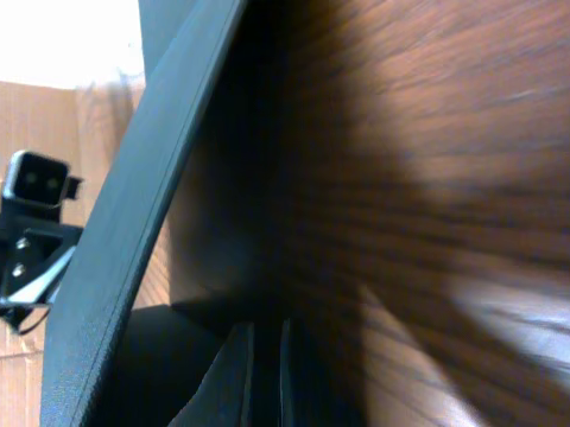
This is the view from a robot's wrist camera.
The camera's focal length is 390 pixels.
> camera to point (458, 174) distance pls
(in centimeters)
8.1cm.
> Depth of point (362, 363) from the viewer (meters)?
0.110m.
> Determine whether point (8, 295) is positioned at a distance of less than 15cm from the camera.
Nope.
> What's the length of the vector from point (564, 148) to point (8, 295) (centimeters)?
32.1cm.
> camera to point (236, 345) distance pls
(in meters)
0.080m.
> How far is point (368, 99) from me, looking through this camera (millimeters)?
99mm.
